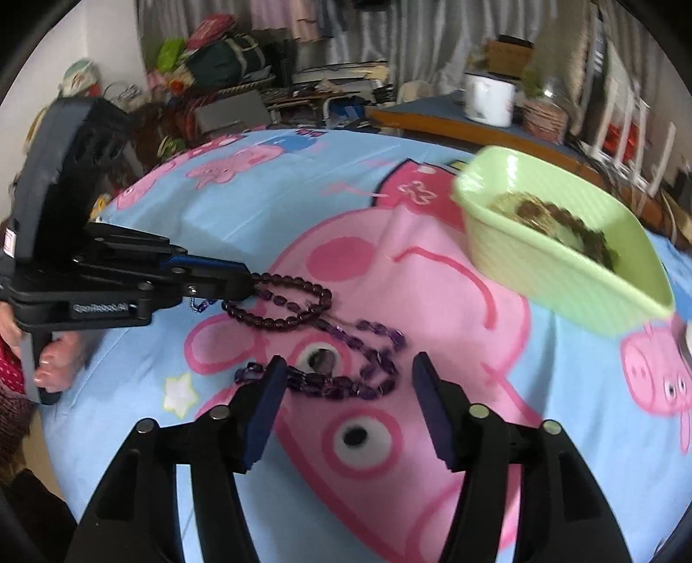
- Which one is closer to the lens, pixel column 436, row 142 or pixel column 367, row 422, in this image?
- Pixel column 367, row 422
- Can you tell how far the green basket at column 558, row 269 is from the camera?
- 106 millimeters
- Say the depth of pixel column 216, row 228.
- 223 millimeters
- For this image, determine the depth of pixel column 346, row 409.
- 113 millimeters
- What's the distance to pixel column 139, row 386 from the camera position?
- 122 millimeters
- I'd like the distance from the camera to pixel column 517, row 344.
- 123 millimeters
- Depth reading at pixel column 415, row 412?
- 108 millimeters
